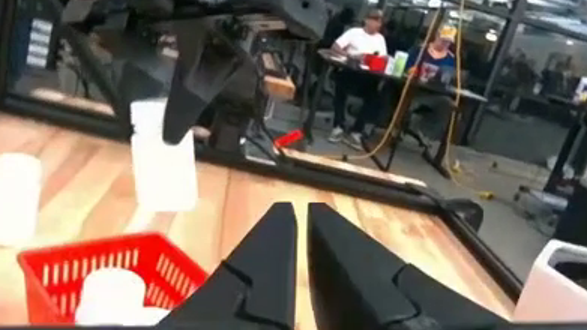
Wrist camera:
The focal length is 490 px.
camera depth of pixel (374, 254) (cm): 7.9
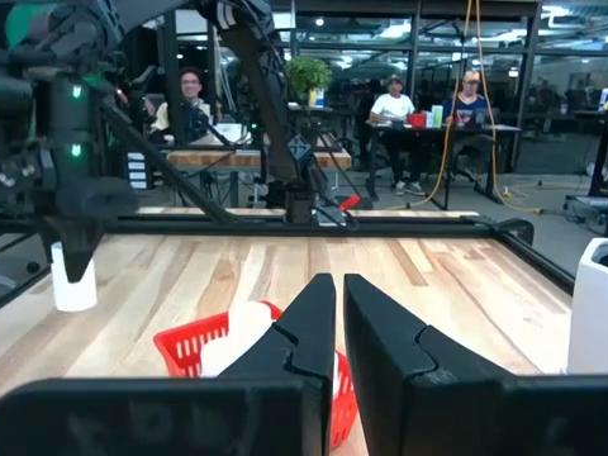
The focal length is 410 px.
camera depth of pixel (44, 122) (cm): 39.5
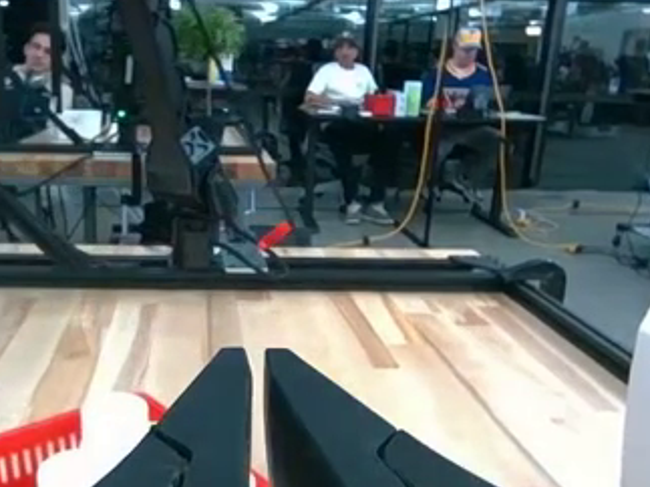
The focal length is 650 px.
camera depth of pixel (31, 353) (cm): 54.7
